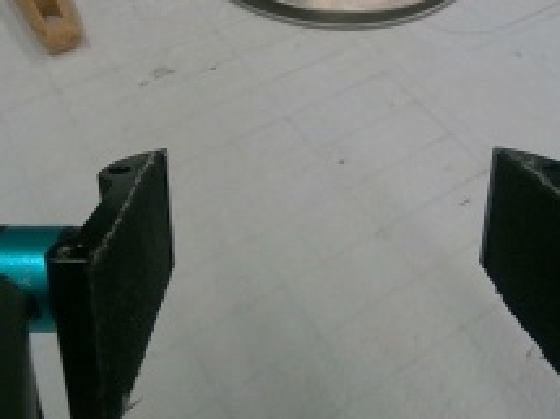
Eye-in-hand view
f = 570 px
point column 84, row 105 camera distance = 0.22 m
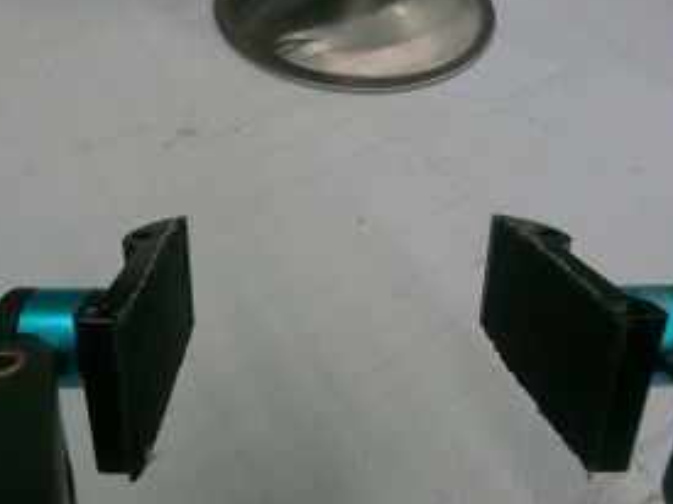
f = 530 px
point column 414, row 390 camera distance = 0.16 m
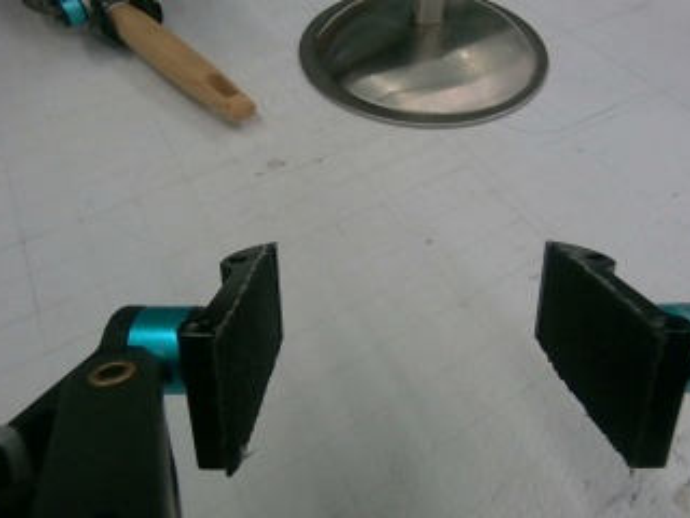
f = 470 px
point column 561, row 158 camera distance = 0.22 m
